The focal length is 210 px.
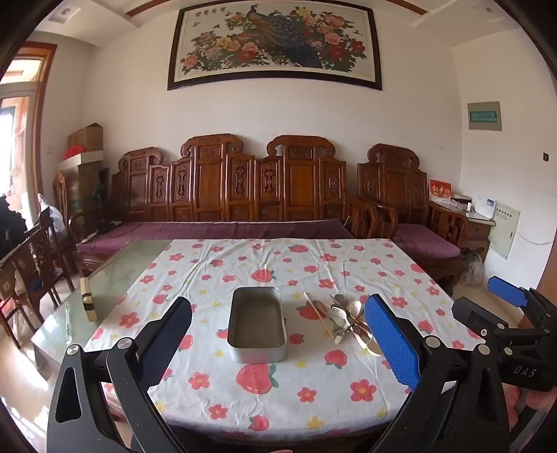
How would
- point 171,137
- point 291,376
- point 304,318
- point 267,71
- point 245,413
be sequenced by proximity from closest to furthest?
1. point 245,413
2. point 291,376
3. point 304,318
4. point 267,71
5. point 171,137

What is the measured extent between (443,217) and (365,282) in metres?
1.24

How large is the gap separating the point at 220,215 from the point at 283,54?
1.42 m

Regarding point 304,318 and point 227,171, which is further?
point 227,171

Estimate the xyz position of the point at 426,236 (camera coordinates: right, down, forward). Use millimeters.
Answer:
(1076, -9, 1285)

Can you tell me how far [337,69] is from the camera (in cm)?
128.9

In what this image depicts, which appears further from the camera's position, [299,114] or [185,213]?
[185,213]

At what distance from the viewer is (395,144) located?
151.7 cm

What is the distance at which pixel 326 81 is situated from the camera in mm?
1352

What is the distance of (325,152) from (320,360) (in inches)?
58.29

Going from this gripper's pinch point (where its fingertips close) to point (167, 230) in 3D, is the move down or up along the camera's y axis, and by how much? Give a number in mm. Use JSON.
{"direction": "up", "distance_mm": 81}

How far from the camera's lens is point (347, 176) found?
5.310 feet

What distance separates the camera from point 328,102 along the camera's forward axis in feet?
4.67

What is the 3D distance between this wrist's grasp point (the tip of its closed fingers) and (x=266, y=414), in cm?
31.3

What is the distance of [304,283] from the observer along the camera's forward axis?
0.67m

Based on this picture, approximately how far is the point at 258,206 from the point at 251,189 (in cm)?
13.8

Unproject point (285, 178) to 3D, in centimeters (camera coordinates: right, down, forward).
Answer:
(5.8, -43.9, 156.3)

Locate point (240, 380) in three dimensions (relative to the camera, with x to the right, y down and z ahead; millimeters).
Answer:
(-74, 281, 348)

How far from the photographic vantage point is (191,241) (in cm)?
95.7

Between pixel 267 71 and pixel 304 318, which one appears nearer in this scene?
pixel 304 318

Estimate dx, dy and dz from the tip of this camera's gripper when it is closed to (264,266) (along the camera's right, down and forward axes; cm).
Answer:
(-5.1, 6.9, 64.1)

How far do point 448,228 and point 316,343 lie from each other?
1497mm

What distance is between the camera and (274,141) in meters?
1.51

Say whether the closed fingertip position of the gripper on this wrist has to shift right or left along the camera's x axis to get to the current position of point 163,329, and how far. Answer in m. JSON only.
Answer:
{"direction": "left", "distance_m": 0.051}

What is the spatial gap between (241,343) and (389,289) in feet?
1.60

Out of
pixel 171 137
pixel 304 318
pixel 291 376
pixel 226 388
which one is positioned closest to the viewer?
pixel 226 388

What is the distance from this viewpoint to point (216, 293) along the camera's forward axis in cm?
61.0
